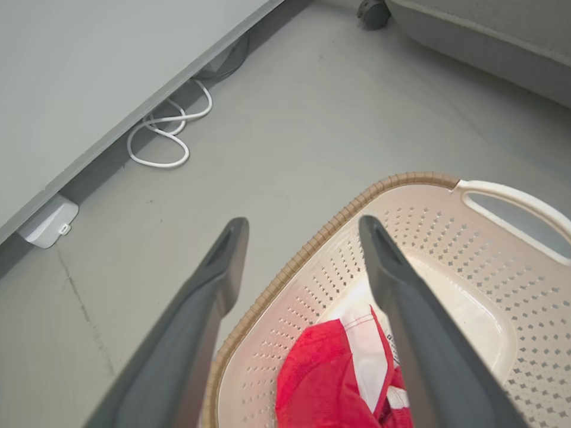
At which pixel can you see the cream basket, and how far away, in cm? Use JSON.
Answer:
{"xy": [526, 308], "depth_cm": 26.2}

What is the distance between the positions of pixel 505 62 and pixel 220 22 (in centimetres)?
46.8

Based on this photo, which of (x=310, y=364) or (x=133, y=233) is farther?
(x=133, y=233)

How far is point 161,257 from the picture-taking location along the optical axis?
0.469 meters

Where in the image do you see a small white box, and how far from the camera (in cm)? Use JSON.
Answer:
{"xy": [48, 222], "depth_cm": 52.6}

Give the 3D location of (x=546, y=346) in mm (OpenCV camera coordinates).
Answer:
(239, 123, 241)

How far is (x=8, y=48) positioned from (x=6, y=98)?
0.213ft

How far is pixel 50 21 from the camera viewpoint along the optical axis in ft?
1.213

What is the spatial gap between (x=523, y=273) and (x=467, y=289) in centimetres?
8.6

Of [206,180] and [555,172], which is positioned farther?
[206,180]

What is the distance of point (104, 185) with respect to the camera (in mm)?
569

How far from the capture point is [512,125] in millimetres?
398

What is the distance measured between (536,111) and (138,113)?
25.55 inches

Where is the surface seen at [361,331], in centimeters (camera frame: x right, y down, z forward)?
(8.9, 13.7, 33.4)

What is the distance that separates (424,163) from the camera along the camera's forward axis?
41.4cm

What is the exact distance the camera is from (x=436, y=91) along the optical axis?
45.8 centimetres

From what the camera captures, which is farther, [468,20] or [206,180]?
[206,180]

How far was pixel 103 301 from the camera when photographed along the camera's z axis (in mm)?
465

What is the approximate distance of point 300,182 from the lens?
0.459 metres
